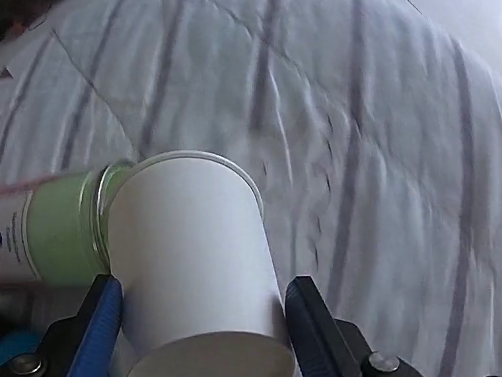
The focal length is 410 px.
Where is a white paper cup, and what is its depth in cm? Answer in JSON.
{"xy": [203, 324], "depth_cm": 10.2}
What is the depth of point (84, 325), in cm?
9.5
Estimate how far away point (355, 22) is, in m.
0.240
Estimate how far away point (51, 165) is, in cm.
27.7
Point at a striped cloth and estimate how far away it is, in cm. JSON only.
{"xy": [412, 186], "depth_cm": 19.9}
